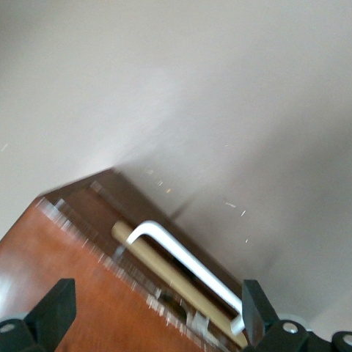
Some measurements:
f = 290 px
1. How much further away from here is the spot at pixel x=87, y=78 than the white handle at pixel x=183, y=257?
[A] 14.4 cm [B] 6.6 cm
A
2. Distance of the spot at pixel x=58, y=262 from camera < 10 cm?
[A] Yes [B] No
B
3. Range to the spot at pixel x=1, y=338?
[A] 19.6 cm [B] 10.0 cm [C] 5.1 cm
B
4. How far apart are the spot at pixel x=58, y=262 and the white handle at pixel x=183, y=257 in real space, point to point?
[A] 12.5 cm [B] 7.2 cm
A
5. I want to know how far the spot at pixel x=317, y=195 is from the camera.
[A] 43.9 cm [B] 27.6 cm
A
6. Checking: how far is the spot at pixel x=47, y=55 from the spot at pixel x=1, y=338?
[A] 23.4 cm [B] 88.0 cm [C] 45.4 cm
C
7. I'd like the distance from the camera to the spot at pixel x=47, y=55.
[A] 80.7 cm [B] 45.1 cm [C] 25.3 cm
B
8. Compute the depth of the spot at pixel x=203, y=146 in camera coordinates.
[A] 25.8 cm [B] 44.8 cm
B
